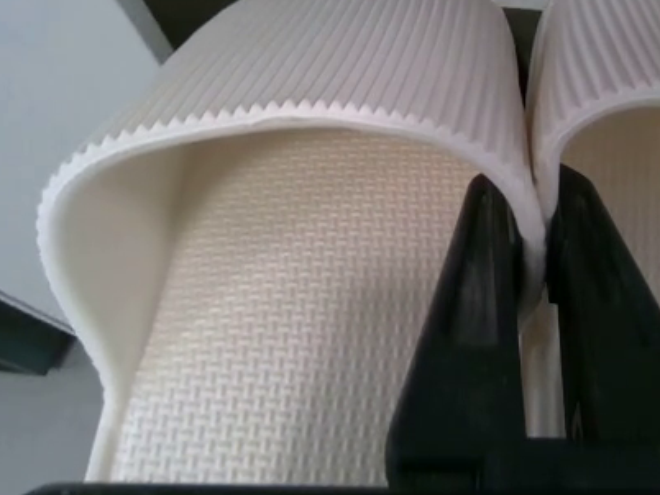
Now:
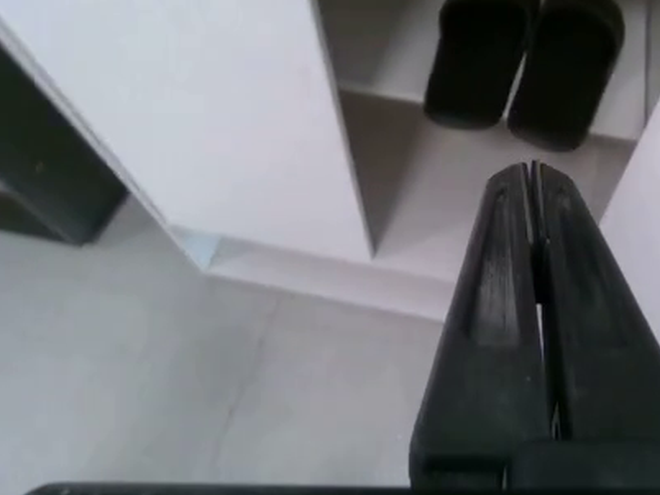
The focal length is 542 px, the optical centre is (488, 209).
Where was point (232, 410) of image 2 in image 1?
out of view
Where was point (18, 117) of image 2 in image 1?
out of view
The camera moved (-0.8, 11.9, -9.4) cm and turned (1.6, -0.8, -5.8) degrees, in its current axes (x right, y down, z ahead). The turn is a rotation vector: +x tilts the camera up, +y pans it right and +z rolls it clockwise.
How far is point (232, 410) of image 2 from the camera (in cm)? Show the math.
In image 1: out of view, so can't triangulate
Depth: about 80.1 cm
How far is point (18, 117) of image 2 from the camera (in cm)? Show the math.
In image 1: out of view, so can't triangulate
Depth: about 65.0 cm
